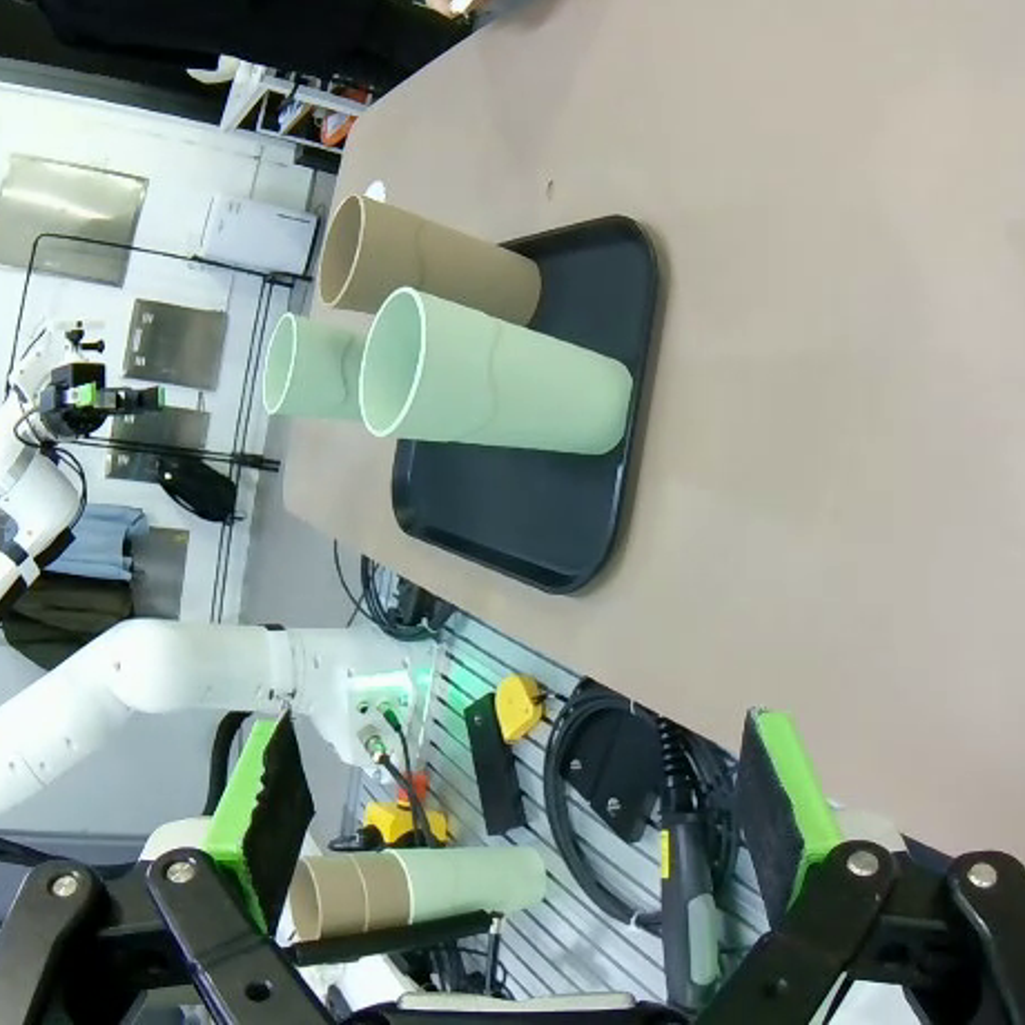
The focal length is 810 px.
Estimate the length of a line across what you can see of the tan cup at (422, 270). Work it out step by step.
Actual size ≈ 17.1 cm
Endpoints: (323, 245), (537, 299)
Size in pixels = sqrt((537 - 323)^2 + (299 - 245)^2) = 221 px
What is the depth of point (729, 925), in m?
0.567
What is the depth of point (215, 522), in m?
4.033
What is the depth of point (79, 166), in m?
3.458
